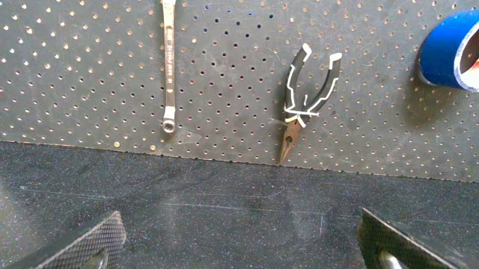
Homework: in the wrist camera image, how far above or below the gripper axis is the slim metal wrench at (x=171, y=67)?
Up: 1.3 centimetres.
Left/right offset of the slim metal wrench at (x=171, y=67) with respect to the end effector?
Left: 9.6 centimetres.
Along the tool's pointing axis, how far past the tip is the slim metal wrench at (x=171, y=67)?
23.9 centimetres.
